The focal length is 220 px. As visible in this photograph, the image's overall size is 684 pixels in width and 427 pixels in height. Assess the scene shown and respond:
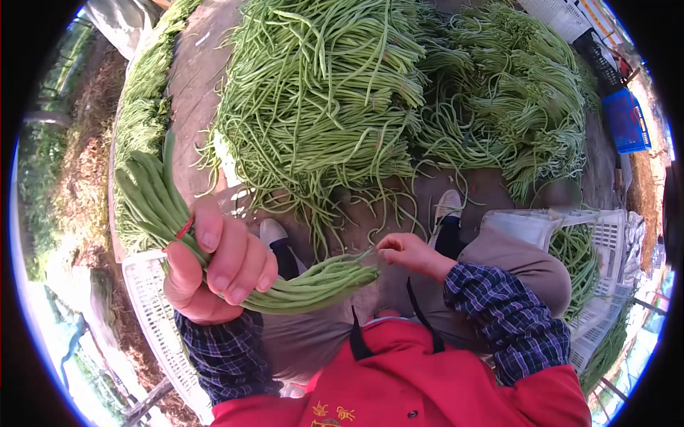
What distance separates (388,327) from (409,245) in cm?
15.9

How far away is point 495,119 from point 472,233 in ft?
1.371

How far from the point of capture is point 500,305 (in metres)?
0.240

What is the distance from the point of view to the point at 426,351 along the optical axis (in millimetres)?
298

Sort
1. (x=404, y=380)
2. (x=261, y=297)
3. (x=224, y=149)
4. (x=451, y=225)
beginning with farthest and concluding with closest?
(x=224, y=149) → (x=451, y=225) → (x=404, y=380) → (x=261, y=297)

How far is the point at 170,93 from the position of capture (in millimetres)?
754

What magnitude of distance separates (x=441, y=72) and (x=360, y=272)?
0.750 meters

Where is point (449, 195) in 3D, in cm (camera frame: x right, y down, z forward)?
(30.8, -5.9, 60.0)

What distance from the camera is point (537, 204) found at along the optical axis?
2.083 ft

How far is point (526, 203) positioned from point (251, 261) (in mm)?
942

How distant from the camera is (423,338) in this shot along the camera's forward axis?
0.319m

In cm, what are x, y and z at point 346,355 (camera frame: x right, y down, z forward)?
(0.2, 25.3, 33.7)

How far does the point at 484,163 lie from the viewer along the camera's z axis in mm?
609

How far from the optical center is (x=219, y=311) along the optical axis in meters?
0.145

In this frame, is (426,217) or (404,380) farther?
(426,217)

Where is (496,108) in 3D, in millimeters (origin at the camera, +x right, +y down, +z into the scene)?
(499, -354, 535)

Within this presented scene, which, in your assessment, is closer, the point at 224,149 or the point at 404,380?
the point at 404,380

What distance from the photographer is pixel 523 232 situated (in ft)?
1.259

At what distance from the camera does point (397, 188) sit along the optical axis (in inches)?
25.39

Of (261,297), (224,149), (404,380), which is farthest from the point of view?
(224,149)

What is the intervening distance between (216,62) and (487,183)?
4.120ft

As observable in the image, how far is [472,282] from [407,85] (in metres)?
0.449

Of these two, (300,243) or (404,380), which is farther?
(300,243)
